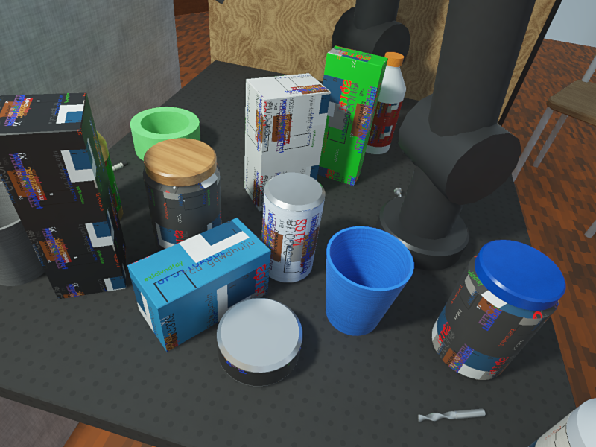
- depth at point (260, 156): 529 mm
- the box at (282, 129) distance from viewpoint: 513 mm
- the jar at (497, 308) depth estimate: 351 mm
